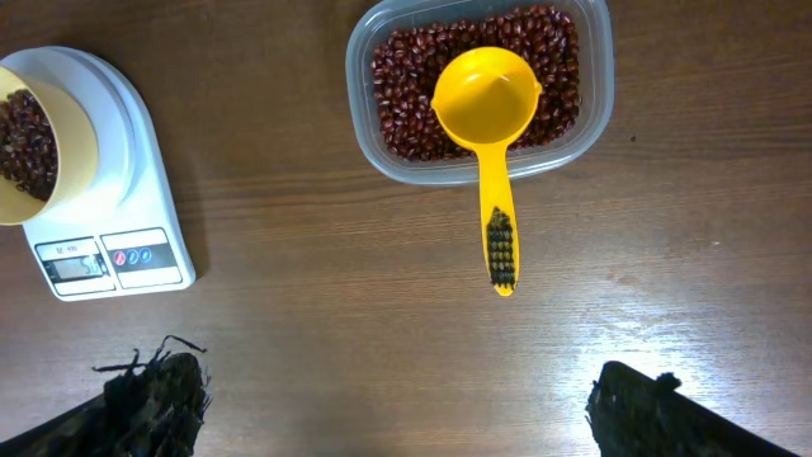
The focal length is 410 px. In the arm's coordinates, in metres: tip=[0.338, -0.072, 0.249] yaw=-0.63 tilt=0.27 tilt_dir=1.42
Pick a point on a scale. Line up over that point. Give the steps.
Scale: pixel (105, 240)
Where the gripper would land: (444, 213)
Error right in the image ≈ -0.308 m
Error up in the image ≈ -0.030 m
Image right, in the arm's axes = (cos(yaw), sin(yaw)) = (cos(-0.63), sin(-0.63)) = (0.808, -0.589)
Image up, in the arm's axes = (-sin(yaw), cos(yaw)) = (0.589, 0.808)
Move = error right · image right + error up · image up = -0.308 · (0.808, -0.589) + (-0.030) · (0.589, 0.808) = (-0.267, 0.157) m
Goal = tip + move = (0.338, -0.072) + (-0.267, 0.157) = (0.071, 0.085) m
Length of the move = √((-0.267)² + 0.157²) = 0.310 m
Lined up to begin with (within 0.02 m)? 0.310 ≥ 0.02, so no
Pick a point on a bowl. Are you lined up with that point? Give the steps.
Bowl: pixel (74, 133)
Where the gripper would land: (444, 213)
Error right in the image ≈ -0.276 m
Error up in the image ≈ 0.063 m
Image right, in the arm's axes = (cos(yaw), sin(yaw)) = (cos(-0.63), sin(-0.63)) = (0.808, -0.589)
Image up, in the arm's axes = (-sin(yaw), cos(yaw)) = (0.589, 0.808)
Move = error right · image right + error up · image up = -0.276 · (0.808, -0.589) + 0.063 · (0.589, 0.808) = (-0.186, 0.213) m
Goal = tip + move = (0.338, -0.072) + (-0.186, 0.213) = (0.152, 0.141) m
Length of the move = √((-0.186)² + 0.213²) = 0.283 m
Lined up (within 0.02 m)? 0.283 ≥ 0.02, so no
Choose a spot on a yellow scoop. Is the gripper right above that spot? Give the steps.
Yellow scoop: pixel (489, 88)
Where the gripper would land: (444, 213)
Error right in the image ≈ 0.029 m
Error up in the image ≈ 0.093 m
Image right, in the arm's axes = (cos(yaw), sin(yaw)) = (cos(-0.63), sin(-0.63)) = (0.808, -0.589)
Image up, in the arm's axes = (-sin(yaw), cos(yaw)) = (0.589, 0.808)
Move = error right · image right + error up · image up = 0.029 · (0.808, -0.589) + 0.093 · (0.589, 0.808) = (0.078, 0.058) m
Goal = tip + move = (0.338, -0.072) + (0.078, 0.058) = (0.416, -0.014) m
Length of the move = √(0.078² + 0.058²) = 0.097 m
Lined up (within 0.02 m)? 0.097 ≥ 0.02, so no
